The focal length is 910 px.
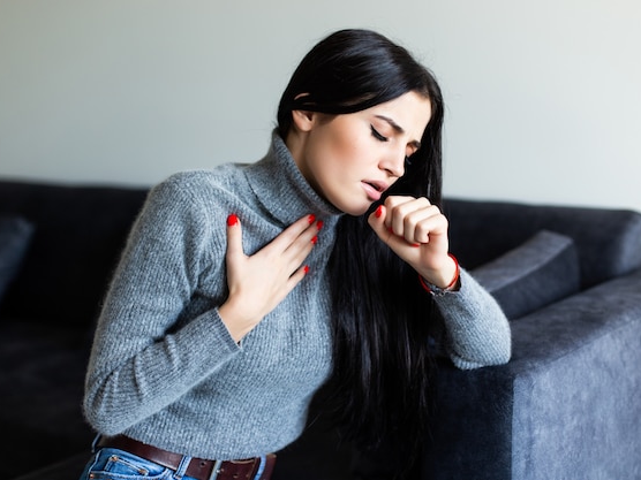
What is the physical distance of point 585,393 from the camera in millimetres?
1409

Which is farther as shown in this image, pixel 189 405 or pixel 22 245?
pixel 22 245

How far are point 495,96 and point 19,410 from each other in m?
1.35

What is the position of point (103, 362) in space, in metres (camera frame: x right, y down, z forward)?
(-0.29, 0.16, 1.23)

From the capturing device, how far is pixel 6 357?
7.99 ft

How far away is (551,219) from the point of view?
2.06 m

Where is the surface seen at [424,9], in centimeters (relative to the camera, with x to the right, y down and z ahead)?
(26, -58, 228)

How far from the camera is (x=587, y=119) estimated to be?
2.12 metres

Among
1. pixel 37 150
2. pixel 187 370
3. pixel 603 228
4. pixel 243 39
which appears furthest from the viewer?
pixel 37 150

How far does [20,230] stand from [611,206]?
5.56 ft

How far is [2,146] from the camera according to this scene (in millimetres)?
3328

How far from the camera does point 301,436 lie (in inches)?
71.9

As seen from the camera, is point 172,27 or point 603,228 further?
point 172,27

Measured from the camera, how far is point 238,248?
4.30 feet

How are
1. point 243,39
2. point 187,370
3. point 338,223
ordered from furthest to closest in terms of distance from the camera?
point 243,39
point 338,223
point 187,370

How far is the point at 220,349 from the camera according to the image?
1239mm

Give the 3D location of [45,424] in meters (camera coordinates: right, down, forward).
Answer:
(-0.60, 0.40, 2.01)

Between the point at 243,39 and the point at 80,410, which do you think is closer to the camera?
the point at 80,410

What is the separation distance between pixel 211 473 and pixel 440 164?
1.94 feet

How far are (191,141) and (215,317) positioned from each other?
1.62m

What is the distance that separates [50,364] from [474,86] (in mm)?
1295

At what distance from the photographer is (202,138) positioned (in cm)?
277

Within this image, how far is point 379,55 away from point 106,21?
1862 mm
